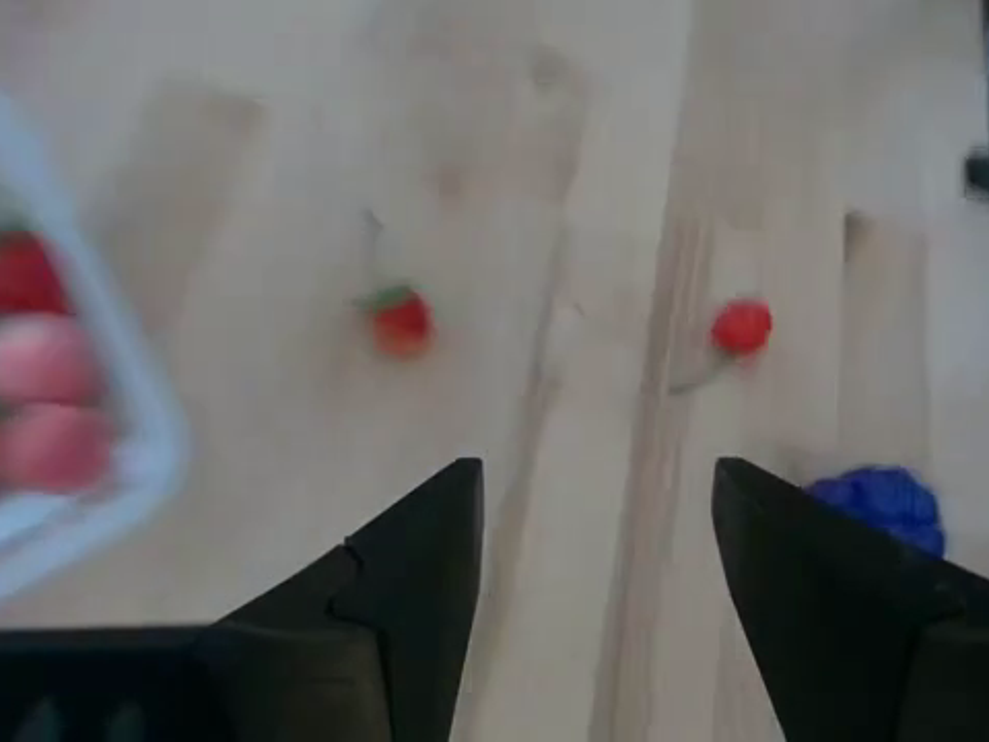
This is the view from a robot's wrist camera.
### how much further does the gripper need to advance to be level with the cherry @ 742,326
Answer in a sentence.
The remaining forward travel before the fingers are even with the cherry @ 742,326 is 17.7 centimetres.

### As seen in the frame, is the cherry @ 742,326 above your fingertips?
Yes.

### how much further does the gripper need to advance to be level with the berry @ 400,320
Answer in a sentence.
The remaining forward travel before the fingers are even with the berry @ 400,320 is 15.9 centimetres.

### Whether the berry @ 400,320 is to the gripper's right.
No.

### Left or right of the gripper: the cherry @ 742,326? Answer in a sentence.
In the photo, the cherry @ 742,326 is found to the right of the gripper.

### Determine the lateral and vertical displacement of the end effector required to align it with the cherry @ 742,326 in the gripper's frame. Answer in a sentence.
To line the gripper up with the cherry @ 742,326 in its own frame, it should move 7.4 centimetres right and 2.1 centimetres down.

